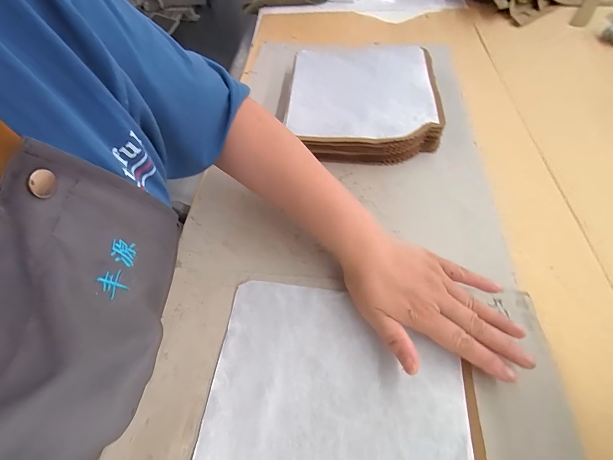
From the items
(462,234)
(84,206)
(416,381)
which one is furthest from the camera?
(462,234)

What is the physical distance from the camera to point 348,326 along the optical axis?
0.29m

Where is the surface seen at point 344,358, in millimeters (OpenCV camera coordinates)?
(34, 116, 271)

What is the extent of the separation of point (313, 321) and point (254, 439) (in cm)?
10.4

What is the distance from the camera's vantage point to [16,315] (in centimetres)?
14.4

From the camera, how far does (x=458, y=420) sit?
9.47 inches

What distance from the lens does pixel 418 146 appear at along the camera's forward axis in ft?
1.36

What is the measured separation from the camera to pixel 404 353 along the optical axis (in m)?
0.25

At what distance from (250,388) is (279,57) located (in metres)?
0.56

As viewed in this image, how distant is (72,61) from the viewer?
6.80 inches

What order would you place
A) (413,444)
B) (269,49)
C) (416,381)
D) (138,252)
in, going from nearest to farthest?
1. (138,252)
2. (413,444)
3. (416,381)
4. (269,49)

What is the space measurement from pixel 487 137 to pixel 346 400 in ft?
1.34

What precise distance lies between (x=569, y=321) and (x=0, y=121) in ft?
1.48

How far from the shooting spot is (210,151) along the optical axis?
0.30 meters

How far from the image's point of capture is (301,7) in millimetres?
691

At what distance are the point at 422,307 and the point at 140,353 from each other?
220 mm

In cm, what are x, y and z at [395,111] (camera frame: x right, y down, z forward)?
(12.7, -16.8, 42.7)

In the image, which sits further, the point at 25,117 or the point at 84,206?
the point at 84,206

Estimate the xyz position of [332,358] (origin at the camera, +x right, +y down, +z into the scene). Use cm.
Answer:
(2.3, 11.5, 27.2)

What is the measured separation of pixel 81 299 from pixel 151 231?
2.45 inches

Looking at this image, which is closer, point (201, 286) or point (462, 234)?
point (201, 286)

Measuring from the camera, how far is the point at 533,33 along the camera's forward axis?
0.65 m
